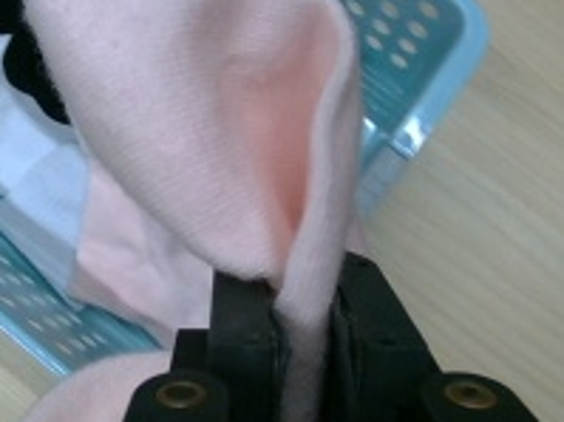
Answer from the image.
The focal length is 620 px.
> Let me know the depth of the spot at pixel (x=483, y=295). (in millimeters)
313
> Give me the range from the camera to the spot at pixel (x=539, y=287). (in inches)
12.4
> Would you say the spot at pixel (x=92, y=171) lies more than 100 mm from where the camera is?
yep
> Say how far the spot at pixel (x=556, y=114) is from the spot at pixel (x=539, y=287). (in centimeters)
8.9
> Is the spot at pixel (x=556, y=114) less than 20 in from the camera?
yep
